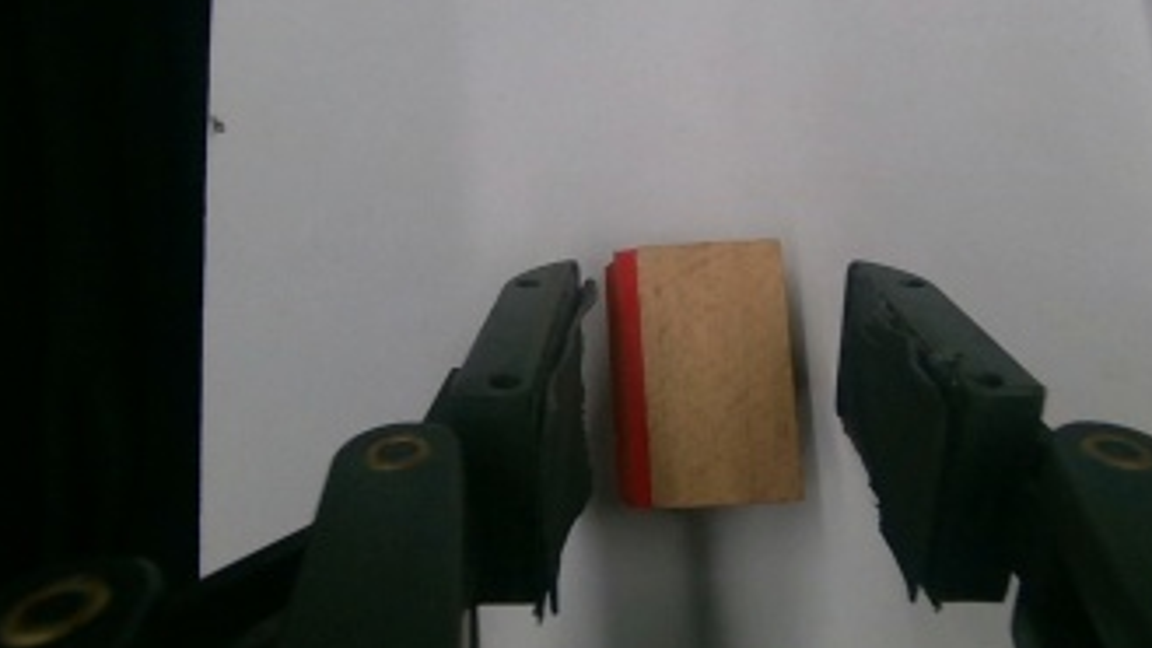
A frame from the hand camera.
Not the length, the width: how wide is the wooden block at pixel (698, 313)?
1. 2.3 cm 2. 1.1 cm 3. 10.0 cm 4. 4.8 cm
1
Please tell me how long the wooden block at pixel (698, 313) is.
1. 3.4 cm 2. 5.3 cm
1
